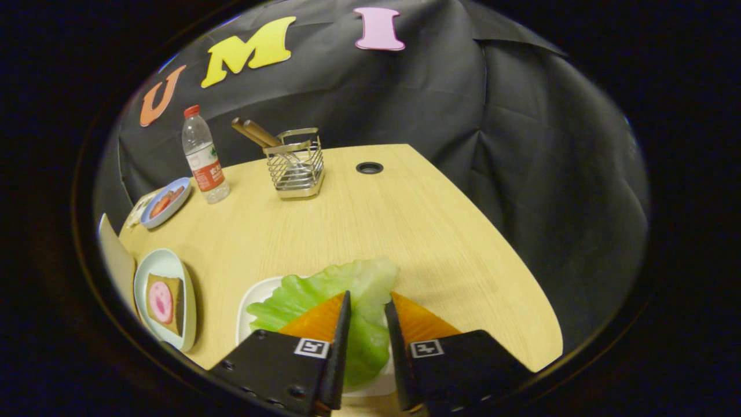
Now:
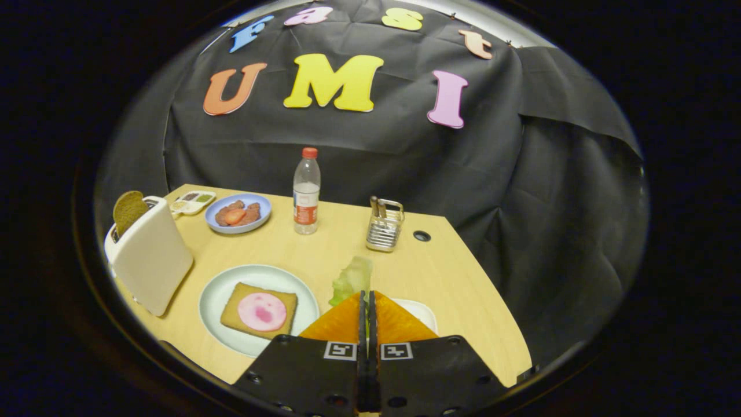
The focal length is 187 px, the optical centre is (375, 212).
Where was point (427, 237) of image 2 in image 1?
[378, 169]
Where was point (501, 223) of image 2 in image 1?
[487, 148]
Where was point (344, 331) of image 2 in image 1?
on the gripper
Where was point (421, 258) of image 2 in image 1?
[364, 195]
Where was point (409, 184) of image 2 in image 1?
[358, 117]
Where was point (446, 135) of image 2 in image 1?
[387, 59]
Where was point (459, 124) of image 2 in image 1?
[399, 46]
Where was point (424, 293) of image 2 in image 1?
[359, 255]
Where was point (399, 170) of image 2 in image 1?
[337, 105]
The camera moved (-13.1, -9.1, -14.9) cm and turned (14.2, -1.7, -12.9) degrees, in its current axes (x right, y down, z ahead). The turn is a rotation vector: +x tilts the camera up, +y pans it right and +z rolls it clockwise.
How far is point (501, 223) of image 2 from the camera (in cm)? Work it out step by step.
In image 1: (487, 148)
Lens distortion: too large to triangulate
Depth by eye ≈ 74.7 cm
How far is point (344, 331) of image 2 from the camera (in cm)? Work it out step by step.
In image 1: it moves with the camera, so can't triangulate
Depth by eye ≈ 8.0 cm
